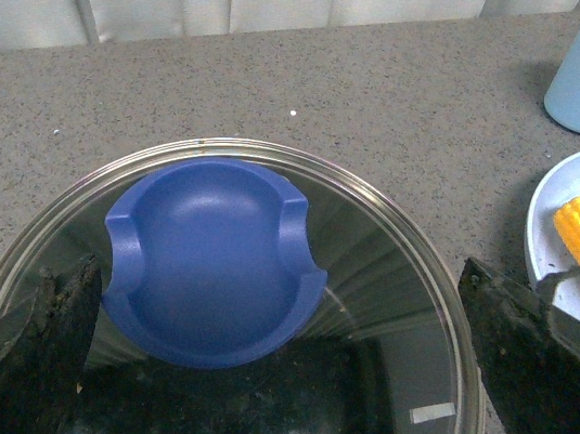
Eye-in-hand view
Please say if the corn at (x=567, y=219) is on the left or right of the tool. Tell me briefly.
Confirmed: right.
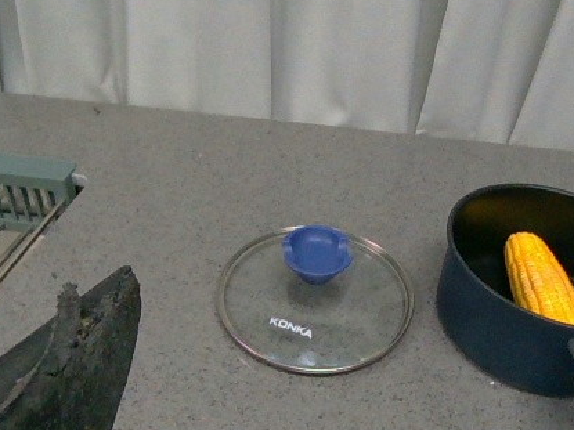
Please say if the pot at (x=538, y=354) is on the left or right of the tool. Tell me briefly.
Confirmed: right.
